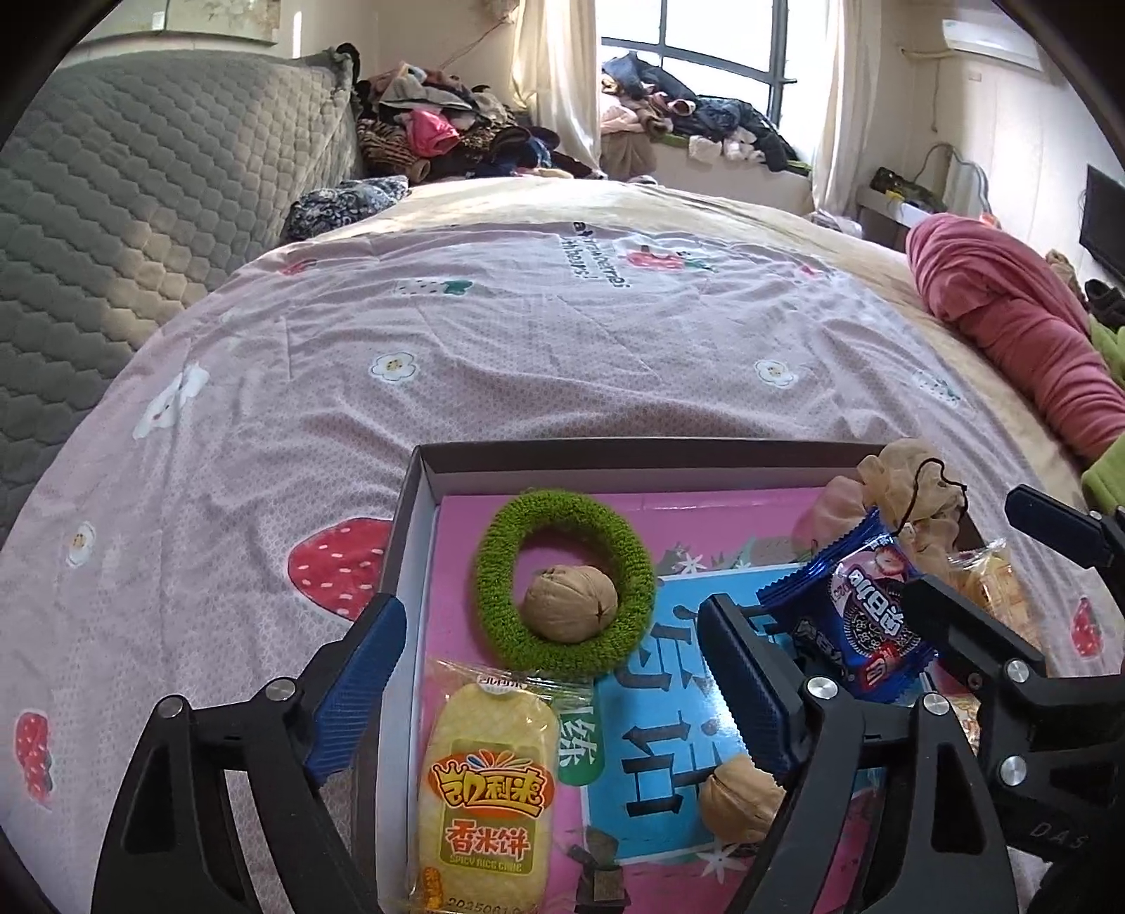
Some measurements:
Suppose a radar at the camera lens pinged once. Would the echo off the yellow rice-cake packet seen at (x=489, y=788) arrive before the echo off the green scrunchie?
Yes
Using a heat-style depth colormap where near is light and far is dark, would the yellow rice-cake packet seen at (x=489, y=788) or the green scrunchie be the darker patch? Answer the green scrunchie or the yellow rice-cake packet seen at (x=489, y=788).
The green scrunchie
